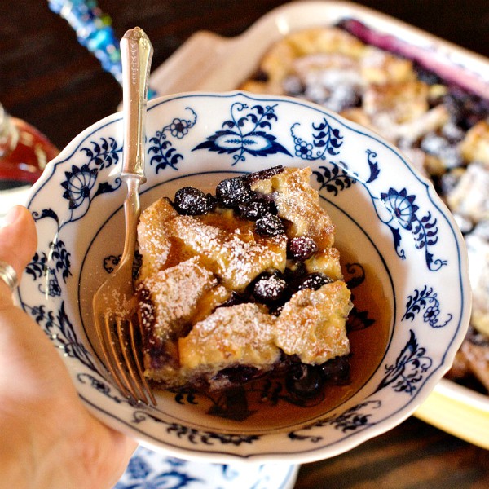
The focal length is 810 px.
- 3D distance between the floral pattern bowl seen at [369, 245] and the blueberry seen at [305, 381]: 69 millimeters
- width (the floral pattern bowl seen at [369, 245]): 185 millimeters
- the bowl rim seen at [420, 178] real width: 166 millimeters
- object width the custard soaked bread seen at [240, 282]: 97 millimeters
- the floral pattern bowl seen at [369, 245] depth (from camera): 356 millimeters
- the blueberry seen at [305, 381] measured width: 15 millimeters
